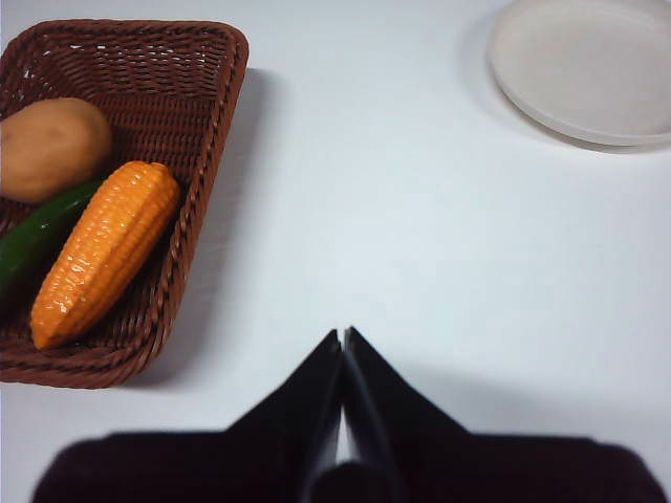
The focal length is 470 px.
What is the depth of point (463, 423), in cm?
28.7
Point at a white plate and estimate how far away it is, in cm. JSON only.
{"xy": [583, 65], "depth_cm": 42.9}
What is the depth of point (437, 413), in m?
0.09
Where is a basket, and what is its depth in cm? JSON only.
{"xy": [164, 79], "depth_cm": 40.3}
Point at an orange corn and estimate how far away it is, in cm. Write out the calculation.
Location: (120, 227)
Endpoints: (47, 348), (158, 163)
Size in the image = sqrt((158 - 47)**2 + (348 - 163)**2) = 216 px
True size ~ 13.0 cm
Depth = focal length * true size / size in the image = 470 * 13.0 / 216 = 28.3 cm
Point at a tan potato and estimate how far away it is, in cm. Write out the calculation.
Location: (57, 140)
Endpoints: (55, 100), (55, 194)
Size in the image = 194 - 100 = 94 px
True size ~ 6.7 cm
Depth = focal length * true size / size in the image = 470 * 6.7 / 94 = 33.5 cm
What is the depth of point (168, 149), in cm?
38.5
